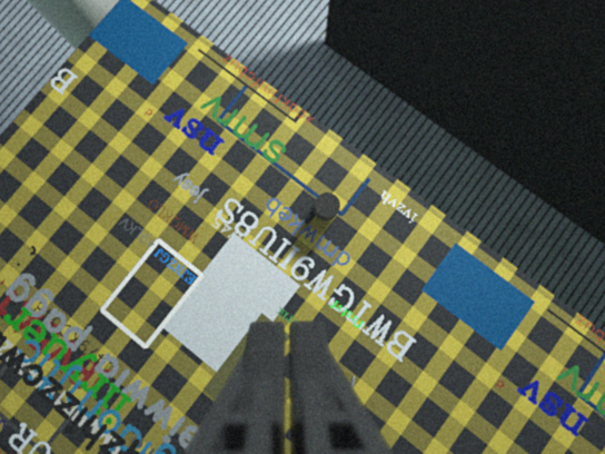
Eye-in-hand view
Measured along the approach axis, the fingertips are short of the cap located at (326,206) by 280 millimetres.
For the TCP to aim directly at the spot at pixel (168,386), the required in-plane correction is 88 millimetres to the left and 141 millimetres down.
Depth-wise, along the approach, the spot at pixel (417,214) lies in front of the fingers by 302 millimetres.
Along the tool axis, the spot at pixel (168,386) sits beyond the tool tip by 273 millimetres.
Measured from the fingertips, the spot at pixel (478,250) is 332 millimetres away.
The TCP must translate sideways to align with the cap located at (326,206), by 30 millimetres to the right.
